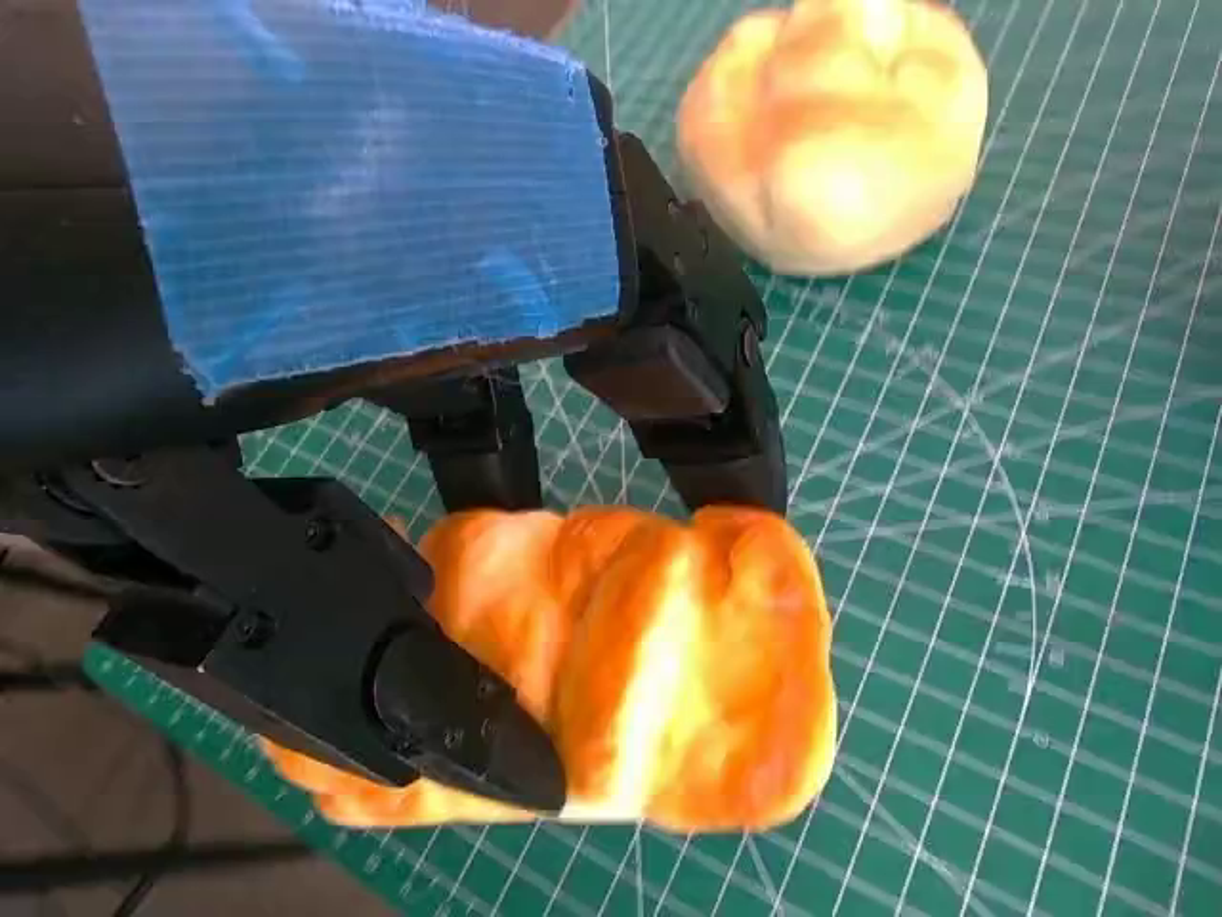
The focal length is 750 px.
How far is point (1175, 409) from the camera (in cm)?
16.4
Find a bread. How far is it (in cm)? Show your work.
Pixel: (829, 125)
Edge pixels: (676, 138), (982, 138)
Span in pixels = 982 - 676 = 306 px
Real span ≈ 7.5 cm
Depth = focal length · real span / span in pixels = 750 · 7.5 / 306 = 18.4 cm
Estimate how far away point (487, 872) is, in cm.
15.2
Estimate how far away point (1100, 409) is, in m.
0.168
